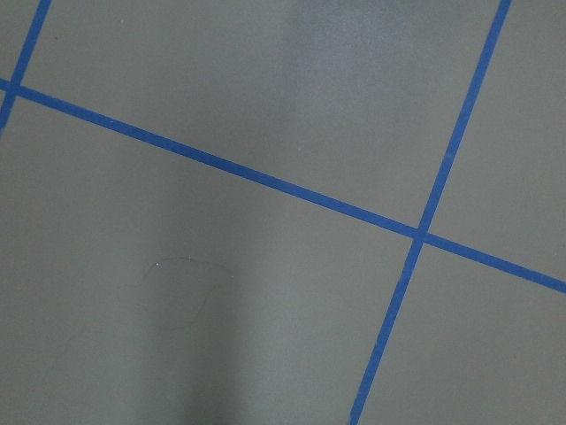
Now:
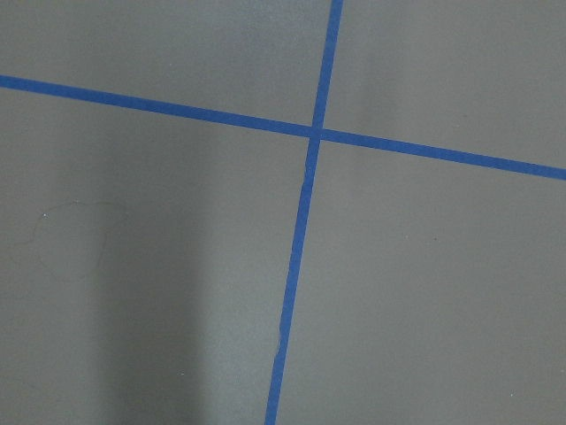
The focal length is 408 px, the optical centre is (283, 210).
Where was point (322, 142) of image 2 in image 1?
[424, 245]
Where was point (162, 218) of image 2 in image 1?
[262, 287]
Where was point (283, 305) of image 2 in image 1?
[358, 392]
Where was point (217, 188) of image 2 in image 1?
[319, 269]
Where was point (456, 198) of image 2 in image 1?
[542, 322]
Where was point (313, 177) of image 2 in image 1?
[410, 276]
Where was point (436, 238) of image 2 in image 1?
[515, 356]
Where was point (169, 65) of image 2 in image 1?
[298, 149]
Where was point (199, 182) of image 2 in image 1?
[303, 261]
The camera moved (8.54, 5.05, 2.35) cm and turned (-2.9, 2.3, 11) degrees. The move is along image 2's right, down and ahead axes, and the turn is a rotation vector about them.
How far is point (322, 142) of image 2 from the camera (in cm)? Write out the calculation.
In image 1: (424, 245)
Lens distortion: small
Corrected for the turn = (424, 245) rotated by (2.9, -2.3, -11) degrees = (408, 199)
Disparity in x = 408 - 322 = 86 px
Pixels from centre = 408 - 283 = 125 px
Depth = (focal length * move right - pixels from centre * move ahead) / disparity = (408 * 8.54 - 125 * 2.35) / 86 = (3484.32 - 293.75) / 86 = 3190.57 / 86 = 37.1 cm
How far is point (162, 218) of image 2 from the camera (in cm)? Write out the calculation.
In image 1: (262, 287)
Lens distortion: small
Corrected for the turn = (262, 287) rotated by (2.9, -2.3, -11) degrees = (259, 270)
Disparity in x = 259 - 162 = 97 px
Pixels from centre = 259 - 283 = -24 px
Depth = (focal length * move right - pixels from centre * move ahead) / disparity = (408 * 8.54 - (-24) * 2.35) / 97 = (3484.32 - (-56.4)) / 97 = 3540.72 / 97 = 36.5 cm
